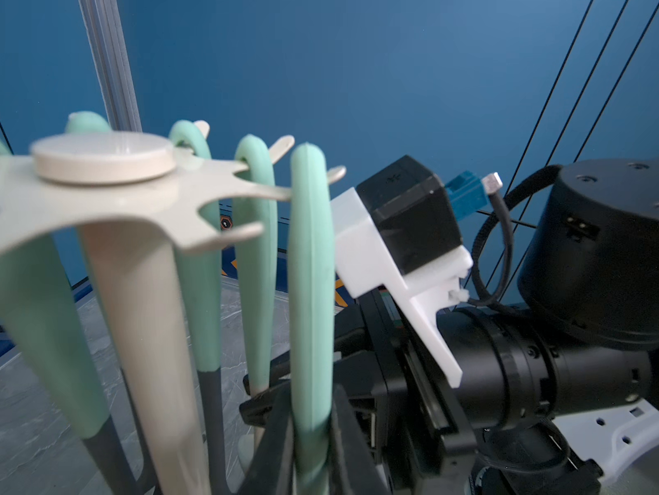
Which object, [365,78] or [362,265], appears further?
[365,78]

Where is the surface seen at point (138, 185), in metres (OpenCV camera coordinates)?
(-0.045, -0.014, 0.062)

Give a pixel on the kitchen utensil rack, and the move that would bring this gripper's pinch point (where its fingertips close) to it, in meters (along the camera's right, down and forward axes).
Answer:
(101, 159), offset (-0.043, -0.067, -0.040)

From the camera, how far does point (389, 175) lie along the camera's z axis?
0.364 feet

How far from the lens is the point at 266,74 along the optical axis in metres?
0.482

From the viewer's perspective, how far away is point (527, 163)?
0.472 m

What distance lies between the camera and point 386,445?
0.146 m

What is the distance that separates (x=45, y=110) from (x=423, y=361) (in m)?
0.665

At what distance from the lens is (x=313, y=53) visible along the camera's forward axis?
1.489 ft

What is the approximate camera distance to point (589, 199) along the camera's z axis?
0.114 meters

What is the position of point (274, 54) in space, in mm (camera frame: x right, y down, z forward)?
(-95, -310, 465)

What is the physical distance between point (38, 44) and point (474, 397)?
0.708 m

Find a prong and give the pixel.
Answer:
(335, 174)

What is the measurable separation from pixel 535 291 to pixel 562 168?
5.6cm

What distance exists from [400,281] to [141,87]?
2.213 ft

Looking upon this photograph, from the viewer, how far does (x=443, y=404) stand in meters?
0.123

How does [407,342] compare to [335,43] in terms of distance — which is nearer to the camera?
[407,342]

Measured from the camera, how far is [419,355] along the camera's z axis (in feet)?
0.462

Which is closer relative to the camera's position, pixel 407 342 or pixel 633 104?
pixel 407 342

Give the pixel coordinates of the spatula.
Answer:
(309, 278)
